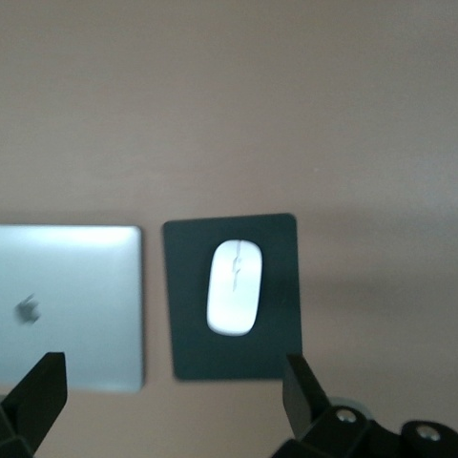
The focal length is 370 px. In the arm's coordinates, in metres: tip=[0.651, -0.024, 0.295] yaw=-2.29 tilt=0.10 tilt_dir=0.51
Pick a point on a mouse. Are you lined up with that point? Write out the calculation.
Mouse: at (233, 286)
Spot straight below the gripper: (212, 273)
Error right in the picture ~ 0.024 m
Error up in the picture ~ -0.016 m
Picture right, in the arm's axes = (cos(yaw), sin(yaw)) = (cos(-2.29), sin(-2.29)) = (-0.659, -0.752)
Picture up, in the arm's axes = (-sin(yaw), cos(yaw)) = (0.752, -0.659)
Move = error right * picture right + error up * picture up = 0.024 * (-0.659, -0.752) + (-0.016) * (0.752, -0.659) = (-0.028, -0.008) m
New position = tip + move = (0.651, -0.024) + (-0.028, -0.008) = (0.623, -0.032) m
Distance to move = sqrt((-0.028)**2 + (-0.008)**2) = 0.029 m
Lined up (within 0.02 m)? 0.029 >= 0.02, so no
